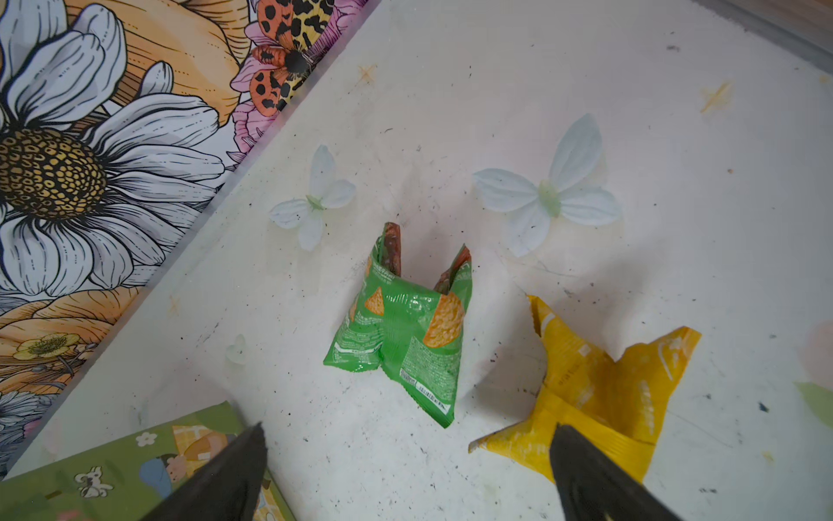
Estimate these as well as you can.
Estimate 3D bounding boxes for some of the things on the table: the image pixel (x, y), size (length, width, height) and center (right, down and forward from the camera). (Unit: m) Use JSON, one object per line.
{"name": "green snack bag", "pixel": [414, 332], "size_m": [0.121, 0.103, 0.085], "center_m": [-0.004, 0.045, 0.225]}

